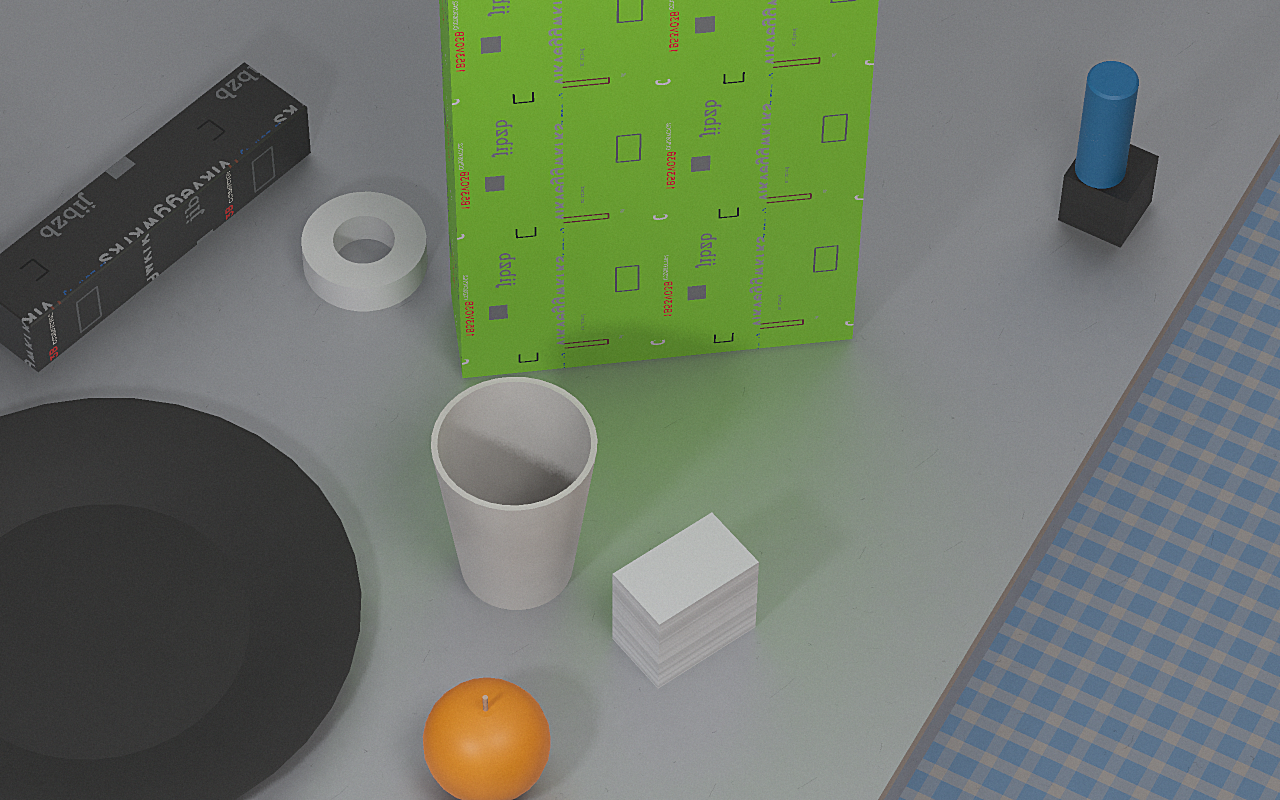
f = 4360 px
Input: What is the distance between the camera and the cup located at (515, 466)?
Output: 214 cm.
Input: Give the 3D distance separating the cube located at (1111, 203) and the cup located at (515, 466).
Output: 35 cm.
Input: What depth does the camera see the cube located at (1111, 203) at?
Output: 226 cm.
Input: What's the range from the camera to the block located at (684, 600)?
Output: 208 cm.
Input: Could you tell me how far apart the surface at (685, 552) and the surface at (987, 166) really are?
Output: 34 cm.
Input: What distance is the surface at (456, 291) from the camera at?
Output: 220 cm.
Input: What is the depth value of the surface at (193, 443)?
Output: 218 cm.
